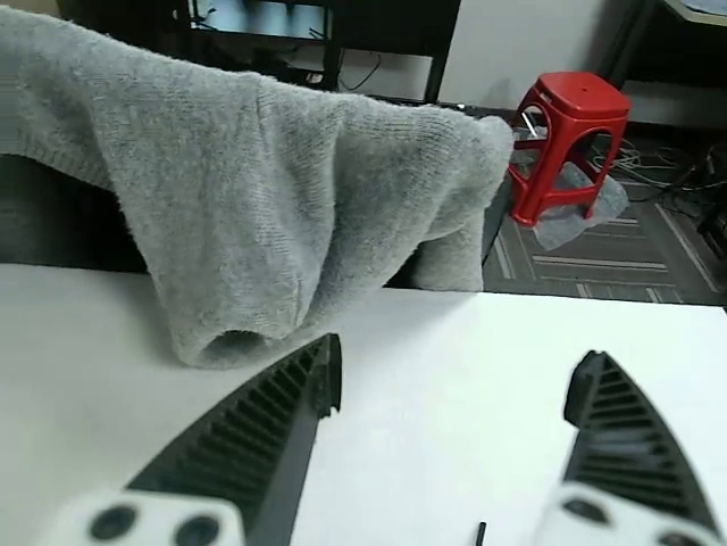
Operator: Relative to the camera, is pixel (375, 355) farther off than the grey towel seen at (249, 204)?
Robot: yes
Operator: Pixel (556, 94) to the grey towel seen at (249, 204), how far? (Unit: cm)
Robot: roughly 151.7 cm
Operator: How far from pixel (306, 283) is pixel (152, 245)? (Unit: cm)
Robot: roughly 11.6 cm
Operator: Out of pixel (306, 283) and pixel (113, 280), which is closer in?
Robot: pixel (306, 283)
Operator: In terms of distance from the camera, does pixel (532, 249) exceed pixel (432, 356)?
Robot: yes
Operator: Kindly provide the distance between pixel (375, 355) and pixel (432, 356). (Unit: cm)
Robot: roughly 5.5 cm
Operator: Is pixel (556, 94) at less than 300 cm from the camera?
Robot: yes
